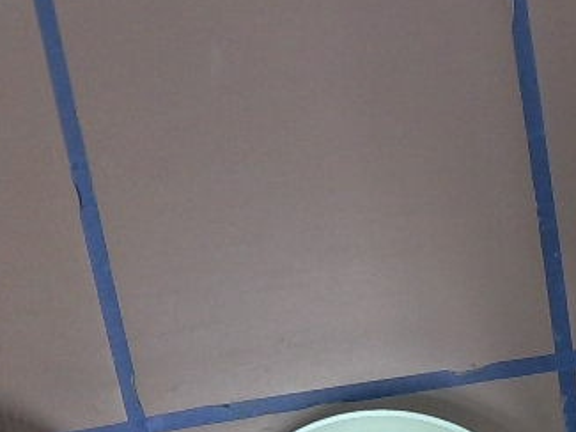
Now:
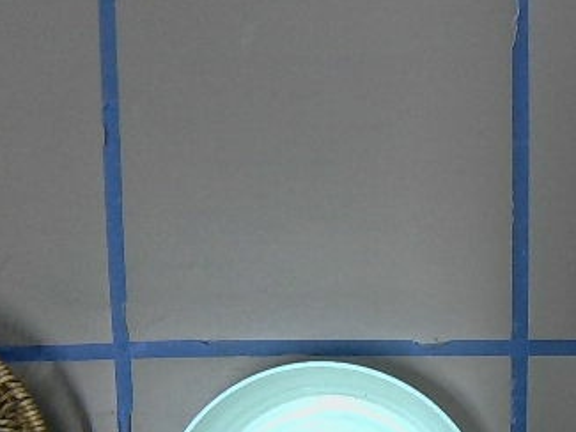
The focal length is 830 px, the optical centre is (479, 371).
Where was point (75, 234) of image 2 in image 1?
[77, 325]
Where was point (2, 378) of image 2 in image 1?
out of view
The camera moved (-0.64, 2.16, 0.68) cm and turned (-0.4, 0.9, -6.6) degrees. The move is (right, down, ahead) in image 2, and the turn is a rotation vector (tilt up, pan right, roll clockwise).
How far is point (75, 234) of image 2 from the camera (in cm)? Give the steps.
Match in image 1: (77, 325)
Lens distortion: small
Without the rotation = (77, 325) rotated by (0.4, -0.9, 6.6) degrees = (69, 272)
Shift in y = 272 - 234 = 38 px
Pixels from centre = 272 - 371 = -99 px
Depth = (focal length × move down - pixels from centre × move ahead) / shift = (830 × 2.16 - (-99) × 0.68) / 38 = (1792.8 - (-67.32)) / 38 = 1860.12 / 38 = 49.0 cm
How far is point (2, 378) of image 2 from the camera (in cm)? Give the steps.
Match in image 1: out of view, so can't triangulate
Estimated depth ≈ 46.8 cm
